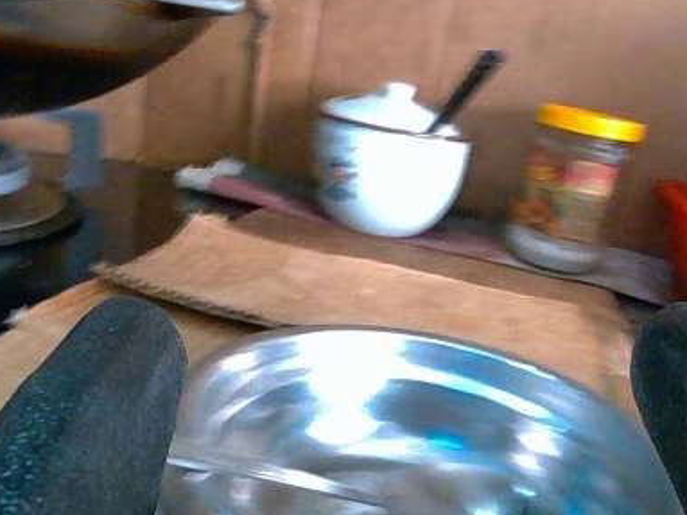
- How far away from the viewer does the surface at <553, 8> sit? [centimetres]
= 57.1
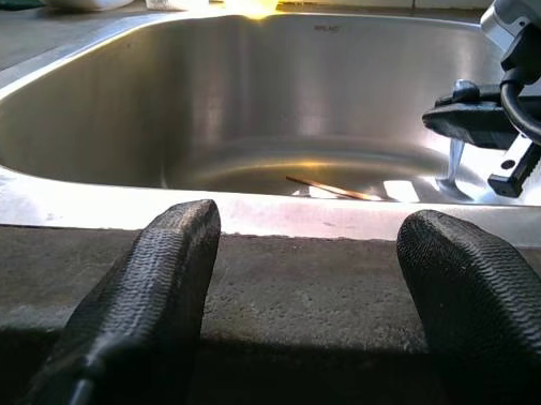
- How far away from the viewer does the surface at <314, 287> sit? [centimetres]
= 10.4
